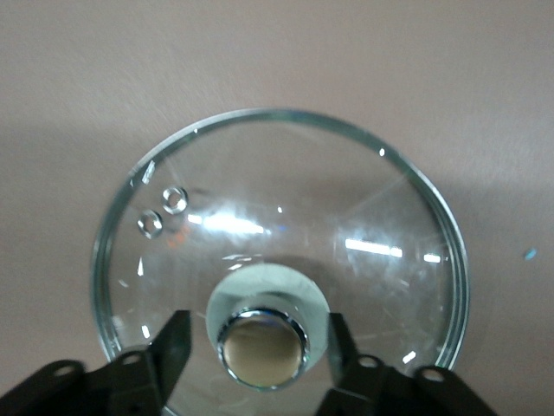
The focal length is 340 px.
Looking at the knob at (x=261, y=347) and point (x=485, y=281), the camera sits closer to the knob at (x=261, y=347).
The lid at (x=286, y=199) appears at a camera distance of 21.2 cm.
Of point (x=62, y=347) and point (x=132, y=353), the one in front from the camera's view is point (x=132, y=353).
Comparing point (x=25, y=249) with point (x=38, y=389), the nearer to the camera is point (x=38, y=389).
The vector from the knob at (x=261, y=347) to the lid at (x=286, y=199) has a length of 9.4 cm.
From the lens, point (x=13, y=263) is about 22.6 cm away.
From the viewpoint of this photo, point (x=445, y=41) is 19.6 cm away.
